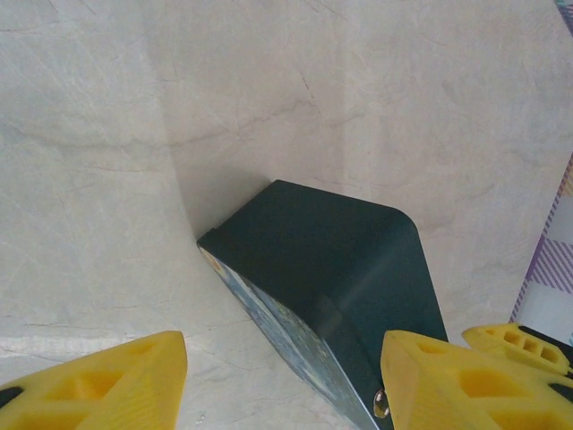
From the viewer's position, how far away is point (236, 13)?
22.5cm

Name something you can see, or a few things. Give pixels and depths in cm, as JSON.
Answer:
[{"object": "box", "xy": [331, 260], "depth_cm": 17.2}]

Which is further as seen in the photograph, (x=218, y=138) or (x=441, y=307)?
(x=441, y=307)

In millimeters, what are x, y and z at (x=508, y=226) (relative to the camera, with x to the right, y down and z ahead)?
(350, 15, 538)

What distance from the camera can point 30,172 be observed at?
0.18 metres

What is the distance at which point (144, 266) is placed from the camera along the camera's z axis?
0.23 m

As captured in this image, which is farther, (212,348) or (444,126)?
(444,126)

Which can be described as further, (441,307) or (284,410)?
(441,307)

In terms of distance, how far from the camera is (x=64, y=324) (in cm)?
21.1

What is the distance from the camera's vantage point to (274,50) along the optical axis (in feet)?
0.81

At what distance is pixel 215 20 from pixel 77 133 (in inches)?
4.24

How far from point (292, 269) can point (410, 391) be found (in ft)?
0.35

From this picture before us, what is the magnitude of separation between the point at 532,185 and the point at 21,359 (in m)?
0.67

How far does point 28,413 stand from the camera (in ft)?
0.19

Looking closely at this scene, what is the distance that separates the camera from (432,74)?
349 mm

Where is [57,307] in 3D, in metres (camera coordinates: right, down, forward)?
(-0.133, 0.054, 0.207)

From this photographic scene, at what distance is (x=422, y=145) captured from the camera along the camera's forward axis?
36.7cm

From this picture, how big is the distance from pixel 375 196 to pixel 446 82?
5.76 inches
